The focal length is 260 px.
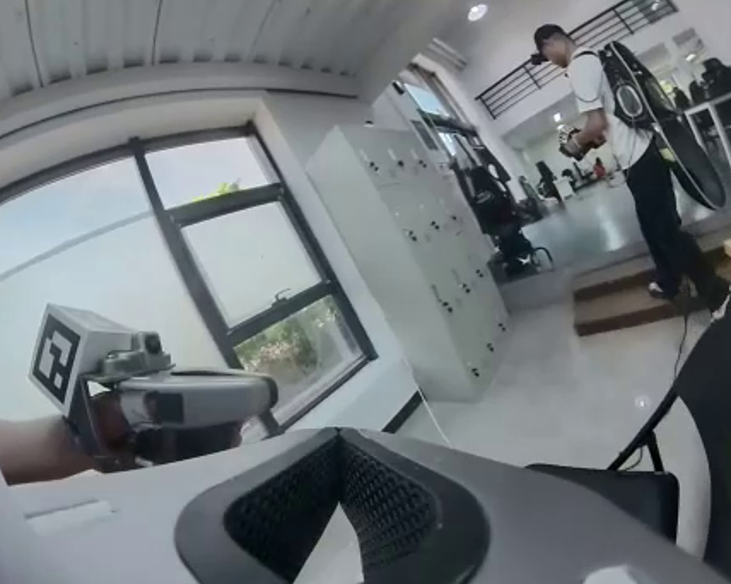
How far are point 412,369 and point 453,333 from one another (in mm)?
419

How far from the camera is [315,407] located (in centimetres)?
155.8

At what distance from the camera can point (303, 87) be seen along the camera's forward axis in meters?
1.86

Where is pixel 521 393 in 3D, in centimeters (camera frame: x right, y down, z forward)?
(92.9, 58.8, 136.8)

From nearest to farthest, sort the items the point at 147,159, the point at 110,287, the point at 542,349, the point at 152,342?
the point at 152,342 < the point at 110,287 < the point at 147,159 < the point at 542,349

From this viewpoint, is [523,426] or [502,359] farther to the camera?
[502,359]

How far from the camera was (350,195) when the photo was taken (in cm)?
147.4

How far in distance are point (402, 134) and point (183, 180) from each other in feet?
5.15

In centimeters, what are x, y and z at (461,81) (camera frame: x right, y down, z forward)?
(281.0, -586.8, 599.1)

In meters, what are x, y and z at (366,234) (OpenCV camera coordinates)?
(0.007, -0.339, 1.521)

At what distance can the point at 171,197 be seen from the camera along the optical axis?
4.355 ft

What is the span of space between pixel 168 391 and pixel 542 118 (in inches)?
337.15

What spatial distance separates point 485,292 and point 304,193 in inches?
58.40

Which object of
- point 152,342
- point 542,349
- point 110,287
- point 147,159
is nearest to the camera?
point 152,342

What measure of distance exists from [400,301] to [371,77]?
2373 millimetres

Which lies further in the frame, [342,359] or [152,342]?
[342,359]

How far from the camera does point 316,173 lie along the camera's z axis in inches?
61.36

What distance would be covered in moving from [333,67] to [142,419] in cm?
298.1

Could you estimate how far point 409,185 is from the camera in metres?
1.59

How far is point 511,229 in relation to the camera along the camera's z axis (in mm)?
2383

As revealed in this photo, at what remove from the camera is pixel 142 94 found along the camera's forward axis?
104.8 cm

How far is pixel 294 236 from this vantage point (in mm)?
1792
